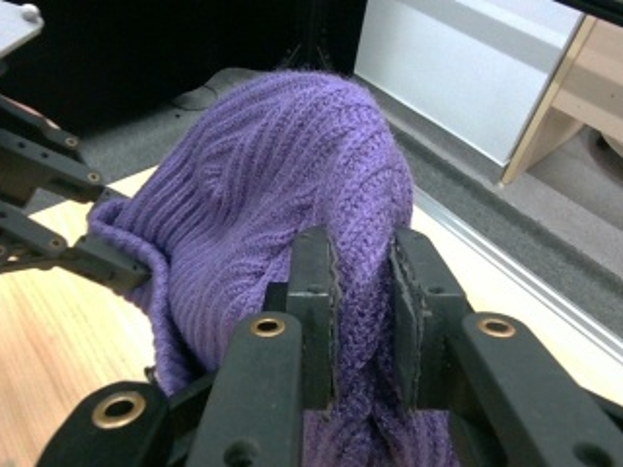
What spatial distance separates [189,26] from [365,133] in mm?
1528

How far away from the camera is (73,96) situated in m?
1.32

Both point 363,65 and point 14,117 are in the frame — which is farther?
point 363,65

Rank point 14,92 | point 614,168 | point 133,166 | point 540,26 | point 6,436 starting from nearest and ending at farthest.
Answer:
point 6,436
point 540,26
point 14,92
point 133,166
point 614,168

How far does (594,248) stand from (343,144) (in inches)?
57.55

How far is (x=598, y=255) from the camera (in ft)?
4.16

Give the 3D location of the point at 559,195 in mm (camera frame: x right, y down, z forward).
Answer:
(862, -132, 1439)

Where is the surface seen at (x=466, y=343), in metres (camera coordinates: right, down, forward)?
(0.025, 0.017, 0.066)

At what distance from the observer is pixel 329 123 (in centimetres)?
12.3

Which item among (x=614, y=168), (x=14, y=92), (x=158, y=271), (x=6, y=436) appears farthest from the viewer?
(x=614, y=168)

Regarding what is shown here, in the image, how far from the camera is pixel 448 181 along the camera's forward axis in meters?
1.46

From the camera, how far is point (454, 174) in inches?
58.35

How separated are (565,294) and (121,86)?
1.51 meters

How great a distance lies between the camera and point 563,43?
1.10 metres

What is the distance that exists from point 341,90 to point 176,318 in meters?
0.12

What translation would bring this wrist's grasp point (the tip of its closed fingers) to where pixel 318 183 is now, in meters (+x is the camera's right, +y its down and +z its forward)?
(-0.010, -0.021, 0.009)

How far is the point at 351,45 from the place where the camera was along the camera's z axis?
1.53 metres

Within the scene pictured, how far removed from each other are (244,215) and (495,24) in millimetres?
1343

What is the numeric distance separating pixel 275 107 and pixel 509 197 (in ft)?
4.77

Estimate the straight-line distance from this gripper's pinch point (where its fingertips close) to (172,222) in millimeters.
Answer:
116

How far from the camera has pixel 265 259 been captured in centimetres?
13.5

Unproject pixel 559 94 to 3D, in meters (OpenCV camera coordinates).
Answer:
(0.719, -0.403, 1.198)

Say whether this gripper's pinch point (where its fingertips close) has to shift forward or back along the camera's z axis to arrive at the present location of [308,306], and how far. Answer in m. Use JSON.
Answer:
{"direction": "back", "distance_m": 0.036}

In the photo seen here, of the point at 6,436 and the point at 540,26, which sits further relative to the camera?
the point at 540,26

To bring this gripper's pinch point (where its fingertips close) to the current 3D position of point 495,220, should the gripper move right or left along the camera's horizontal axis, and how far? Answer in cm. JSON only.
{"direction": "right", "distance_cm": 58.2}

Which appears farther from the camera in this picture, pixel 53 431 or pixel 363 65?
pixel 363 65

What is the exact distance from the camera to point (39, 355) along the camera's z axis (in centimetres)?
37.1
